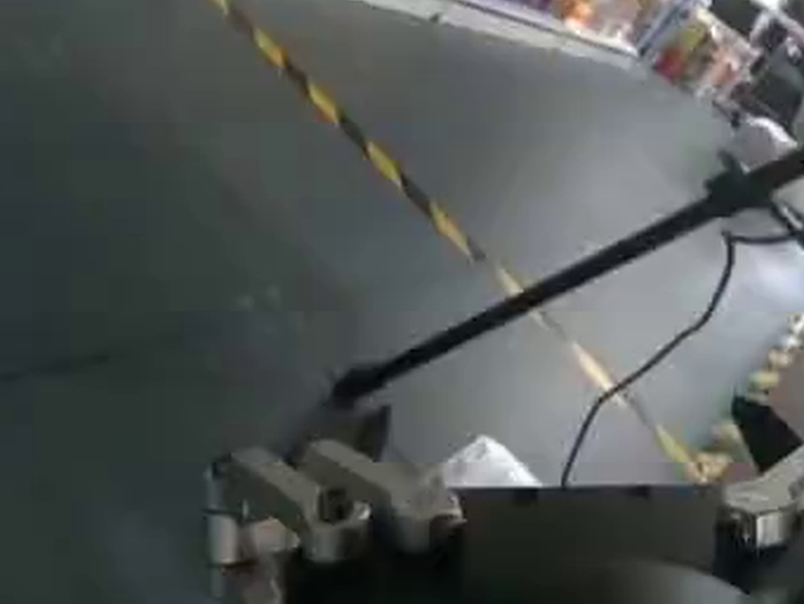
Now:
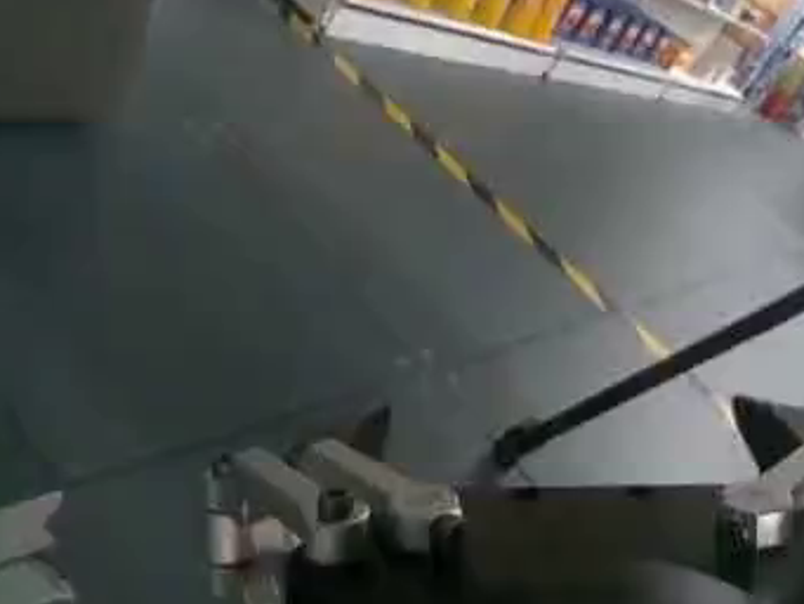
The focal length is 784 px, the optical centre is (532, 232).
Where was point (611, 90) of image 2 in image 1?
[505, 38]
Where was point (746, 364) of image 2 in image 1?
[609, 314]
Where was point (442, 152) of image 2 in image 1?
[314, 89]
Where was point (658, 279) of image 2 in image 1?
[530, 229]
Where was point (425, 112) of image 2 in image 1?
[300, 47]
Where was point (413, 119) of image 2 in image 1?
[286, 53]
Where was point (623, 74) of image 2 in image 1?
[518, 22]
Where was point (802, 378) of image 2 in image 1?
[656, 322]
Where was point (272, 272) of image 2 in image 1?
[106, 204]
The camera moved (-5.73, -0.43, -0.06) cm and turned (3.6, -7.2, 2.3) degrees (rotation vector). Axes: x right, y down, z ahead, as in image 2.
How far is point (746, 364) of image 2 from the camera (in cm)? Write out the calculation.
In image 1: (609, 314)
Lens distortion: small
Corrected for the turn = (609, 314) rotated by (-3.6, 7.2, -2.3) degrees = (716, 361)
Disparity in x = 716 − 746 = -30 px
Pixels from centre = 716 − 532 = 184 px
Depth = (focal length × move right − pixels from centre × move ahead) ÷ disparity = (784 × (-5.73) − 184 × (-0.06)) ÷ (-30) = (-4492.32 − (-11.04)) ÷ (-30) = -4481.28 ÷ (-30) = 149.4 cm
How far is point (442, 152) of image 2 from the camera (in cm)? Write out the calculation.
In image 1: (314, 89)
Lens distortion: small
Corrected for the turn = (314, 89) rotated by (-3.6, 7.2, -2.3) degrees = (414, 149)
Disparity in x = 414 − 442 = -28 px
Pixels from centre = 414 − 532 = -118 px
Depth = (focal length × move right − pixels from centre × move ahead) ÷ disparity = (784 × (-5.73) − (-118) × (-0.06)) ÷ (-28) = (-4492.32 − 7.08) ÷ (-28) = -4499.4 ÷ (-28) = 160.7 cm
